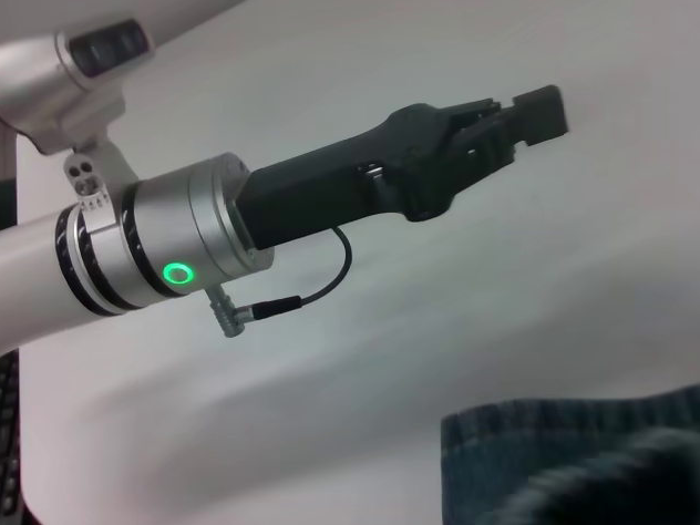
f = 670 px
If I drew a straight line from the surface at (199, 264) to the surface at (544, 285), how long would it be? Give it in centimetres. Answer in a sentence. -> The segment joining the surface at (199, 264) and the surface at (544, 285) has a length of 19.8 centimetres.
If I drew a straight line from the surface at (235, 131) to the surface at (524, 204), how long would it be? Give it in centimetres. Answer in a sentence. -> The segment joining the surface at (235, 131) and the surface at (524, 204) has a length of 25.1 centimetres.
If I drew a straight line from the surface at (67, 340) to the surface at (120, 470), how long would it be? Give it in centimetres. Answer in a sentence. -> The segment joining the surface at (67, 340) and the surface at (120, 470) has a length of 11.8 centimetres.
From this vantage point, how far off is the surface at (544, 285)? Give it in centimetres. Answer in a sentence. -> Seen from the camera, the surface at (544, 285) lies at a depth of 37.2 centimetres.
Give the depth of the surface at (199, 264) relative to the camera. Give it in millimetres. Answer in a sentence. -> From where the picture was taken, the surface at (199, 264) is about 269 millimetres away.
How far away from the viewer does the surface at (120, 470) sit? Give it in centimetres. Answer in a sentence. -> From where the picture was taken, the surface at (120, 470) is about 40.2 centimetres away.
